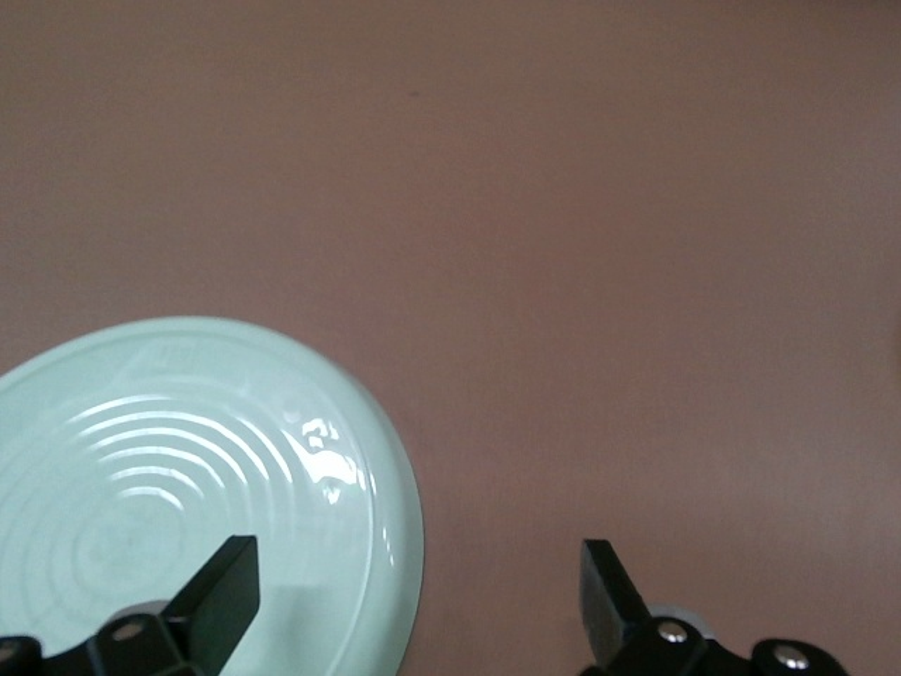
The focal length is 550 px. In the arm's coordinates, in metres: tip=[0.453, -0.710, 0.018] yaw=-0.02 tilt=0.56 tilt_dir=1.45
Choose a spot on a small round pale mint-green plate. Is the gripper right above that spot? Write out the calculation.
Small round pale mint-green plate: pixel (161, 437)
Going straight down, the gripper lands at: (420, 556)
Gap right in the image ≈ -0.091 m
Gap up in the image ≈ 0.039 m
Image right, in the arm's axes = (cos(yaw), sin(yaw)) = (cos(-0.02), sin(-0.02)) = (1.000, -0.020)
Image up, in the arm's axes = (-sin(yaw), cos(yaw)) = (0.020, 1.000)
Move = gap right * image right + gap up * image up = -0.091 * (1.000, -0.020) + 0.039 * (0.020, 1.000) = (-0.090, 0.041) m
Goal = tip + move = (0.453, -0.710) + (-0.090, 0.041) = (0.363, -0.669) m
Length of the move = sqrt((-0.090)^2 + 0.041^2) = 0.099 m
Lined up (within 0.02 m)? 0.099 >= 0.02, so no
